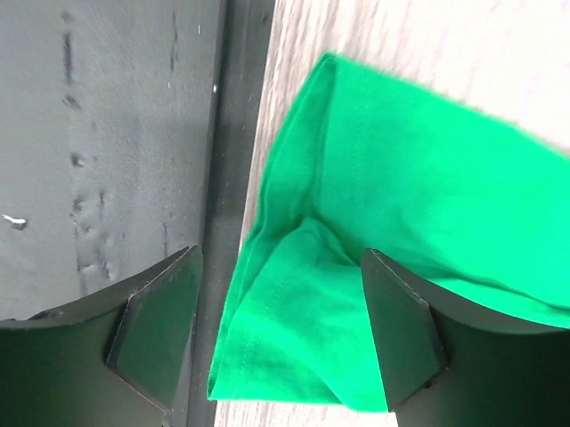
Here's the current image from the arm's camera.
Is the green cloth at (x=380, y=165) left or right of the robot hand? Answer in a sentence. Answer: To reach the green cloth at (x=380, y=165), the hand has to go right.
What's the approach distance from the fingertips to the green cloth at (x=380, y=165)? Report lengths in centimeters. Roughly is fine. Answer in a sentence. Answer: Depth-wise, along the approach, the green cloth at (x=380, y=165) lies in front of the fingers by 4 centimeters.
